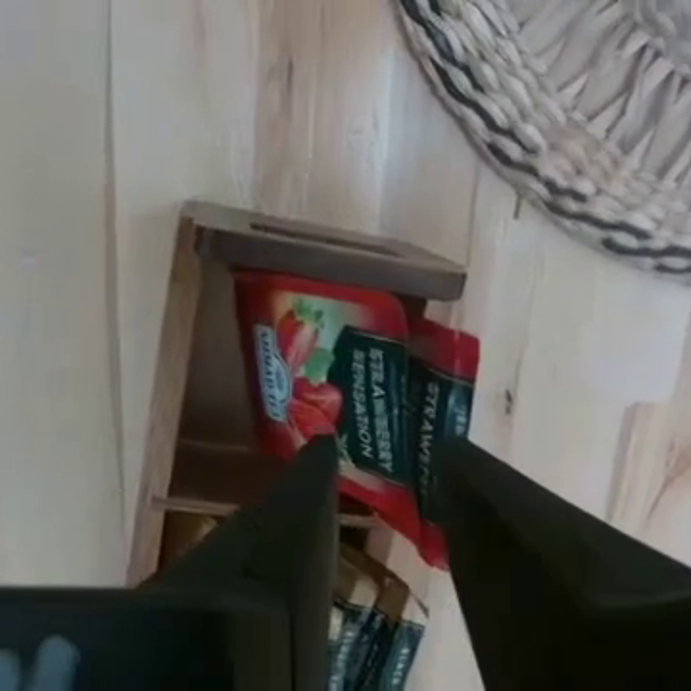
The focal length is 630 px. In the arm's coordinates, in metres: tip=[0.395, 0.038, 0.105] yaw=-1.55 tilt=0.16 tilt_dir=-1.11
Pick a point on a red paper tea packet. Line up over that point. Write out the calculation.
Red paper tea packet: pixel (323, 329)
Going straight down, the gripper lands at: (330, 355)
Offset right in the picture ≈ -0.002 m
Offset up in the picture ≈ 0.006 m
Picture right, in the arm's axes = (cos(yaw), sin(yaw)) = (cos(-1.55), sin(-1.55)) = (0.021, -1.000)
Picture up, in the arm's axes = (-sin(yaw), cos(yaw)) = (1.000, 0.021)
Move = offset right × picture right + offset up × picture up = -0.002 × (0.021, -1.000) + 0.006 × (1.000, 0.021) = (0.006, 0.002) m
Goal = tip + move = (0.395, 0.038) + (0.006, 0.002) = (0.401, 0.040) m
Distance to move = √(0.006² + 0.002²) = 0.006 m
Already lined up (within 0.02 m)? 0.006 < 0.02, so yes
